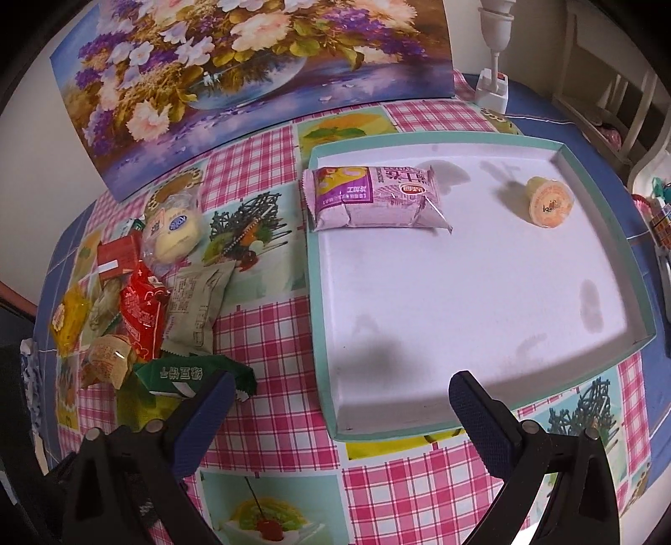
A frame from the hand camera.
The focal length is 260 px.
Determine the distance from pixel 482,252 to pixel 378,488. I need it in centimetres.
17.9

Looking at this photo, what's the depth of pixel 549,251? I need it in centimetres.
16.0

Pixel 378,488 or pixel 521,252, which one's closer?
pixel 378,488

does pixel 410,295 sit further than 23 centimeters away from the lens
no

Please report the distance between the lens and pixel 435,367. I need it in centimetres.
14.9

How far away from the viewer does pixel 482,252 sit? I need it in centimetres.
17.1

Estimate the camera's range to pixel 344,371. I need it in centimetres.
15.8

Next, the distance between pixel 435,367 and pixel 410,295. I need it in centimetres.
5.0

